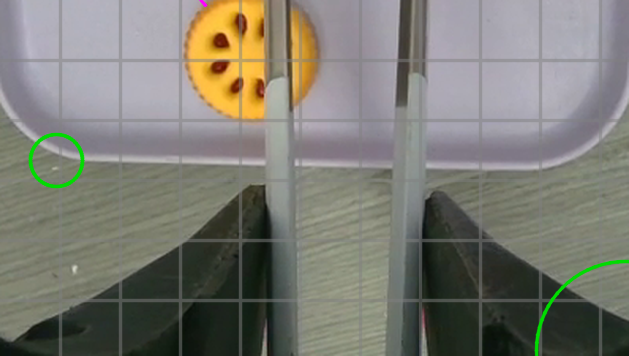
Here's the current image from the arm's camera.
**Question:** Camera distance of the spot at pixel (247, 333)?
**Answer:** 115 millimeters

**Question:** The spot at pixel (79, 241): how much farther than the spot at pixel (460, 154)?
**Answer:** 39 millimeters

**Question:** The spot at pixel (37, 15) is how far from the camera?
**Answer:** 246 millimeters

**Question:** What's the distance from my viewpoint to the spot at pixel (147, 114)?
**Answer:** 253 millimeters

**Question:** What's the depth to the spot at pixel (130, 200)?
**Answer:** 268 millimeters

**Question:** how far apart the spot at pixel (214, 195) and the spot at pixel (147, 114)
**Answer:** 39 millimeters

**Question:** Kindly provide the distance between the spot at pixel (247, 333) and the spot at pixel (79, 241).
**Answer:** 181 millimeters

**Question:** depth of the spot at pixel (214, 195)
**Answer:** 262 millimeters

